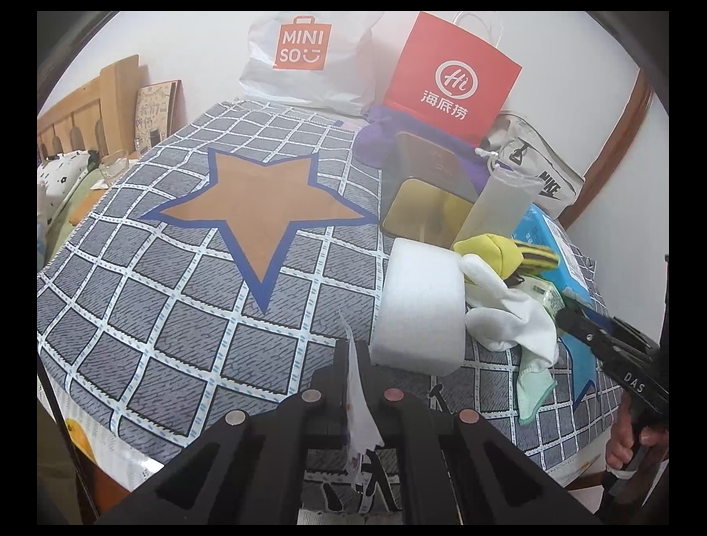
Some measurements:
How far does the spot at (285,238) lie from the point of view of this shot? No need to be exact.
approximately 171 mm
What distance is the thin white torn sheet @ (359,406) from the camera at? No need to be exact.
approximately 70 mm
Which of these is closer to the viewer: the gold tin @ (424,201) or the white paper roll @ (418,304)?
the white paper roll
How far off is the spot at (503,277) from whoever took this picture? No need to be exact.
approximately 140 mm
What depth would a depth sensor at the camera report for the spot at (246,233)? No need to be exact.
approximately 163 mm
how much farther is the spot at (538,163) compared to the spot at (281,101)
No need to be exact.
approximately 51 mm
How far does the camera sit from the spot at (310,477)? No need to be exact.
approximately 88 mm
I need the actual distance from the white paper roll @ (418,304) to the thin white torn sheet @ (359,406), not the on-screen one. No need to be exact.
approximately 73 mm
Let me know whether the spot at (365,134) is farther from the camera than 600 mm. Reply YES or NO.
NO
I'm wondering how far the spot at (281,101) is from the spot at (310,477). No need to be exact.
approximately 491 mm
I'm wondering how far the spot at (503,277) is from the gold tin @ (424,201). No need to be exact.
approximately 82 mm
